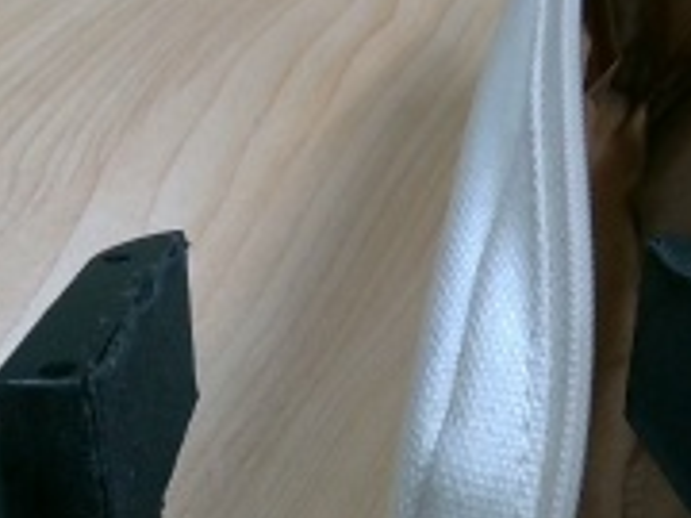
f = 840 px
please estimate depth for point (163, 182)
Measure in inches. 8.9 inches
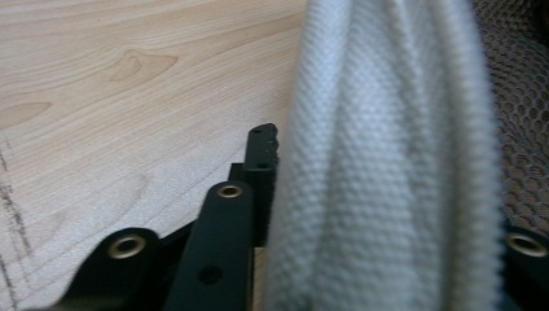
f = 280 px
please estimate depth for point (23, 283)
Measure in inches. 3.8 inches
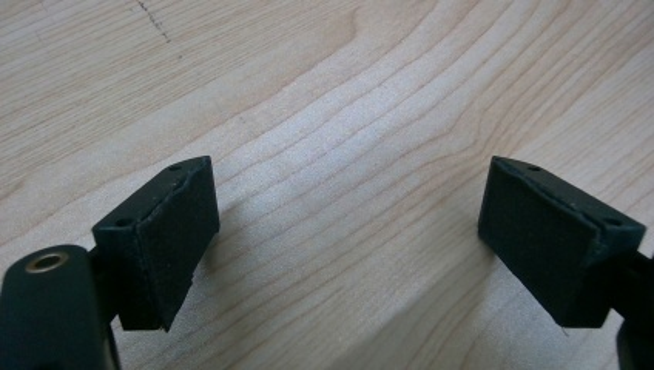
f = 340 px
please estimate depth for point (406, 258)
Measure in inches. 4.0 inches
